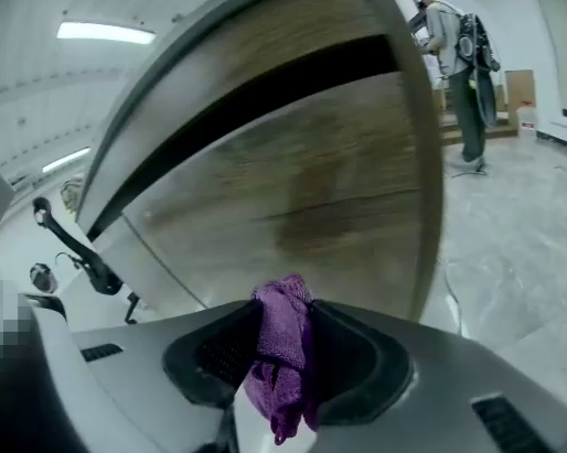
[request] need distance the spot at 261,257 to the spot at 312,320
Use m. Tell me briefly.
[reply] Between the spot at 261,257 and the spot at 312,320, the distance is 0.086 metres.
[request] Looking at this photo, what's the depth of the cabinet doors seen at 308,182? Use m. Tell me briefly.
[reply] The cabinet doors seen at 308,182 is at a depth of 0.114 metres.
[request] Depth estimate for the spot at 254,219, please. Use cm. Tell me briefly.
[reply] The spot at 254,219 is at a depth of 14.5 centimetres.
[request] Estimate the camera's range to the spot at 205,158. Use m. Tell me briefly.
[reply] The distance between the lens and the spot at 205,158 is 0.120 metres.
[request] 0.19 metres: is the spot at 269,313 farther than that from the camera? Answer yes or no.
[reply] no
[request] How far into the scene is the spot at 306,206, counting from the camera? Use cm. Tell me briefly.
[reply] The spot at 306,206 sits 12.5 centimetres from the camera.
